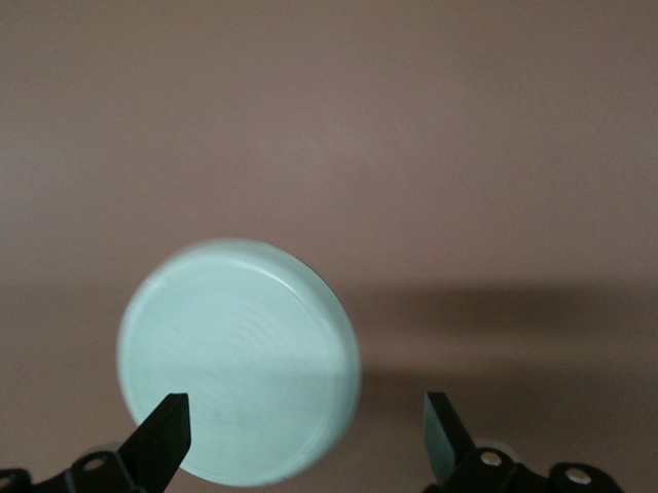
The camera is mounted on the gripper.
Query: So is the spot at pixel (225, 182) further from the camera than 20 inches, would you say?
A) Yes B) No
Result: B) No
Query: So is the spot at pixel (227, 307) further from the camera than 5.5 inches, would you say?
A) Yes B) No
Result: A) Yes
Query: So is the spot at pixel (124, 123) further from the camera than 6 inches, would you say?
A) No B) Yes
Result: B) Yes
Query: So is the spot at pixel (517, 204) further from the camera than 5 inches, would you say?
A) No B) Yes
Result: B) Yes
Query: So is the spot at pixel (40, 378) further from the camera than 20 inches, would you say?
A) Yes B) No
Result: B) No
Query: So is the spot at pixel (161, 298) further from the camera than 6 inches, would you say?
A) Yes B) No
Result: A) Yes
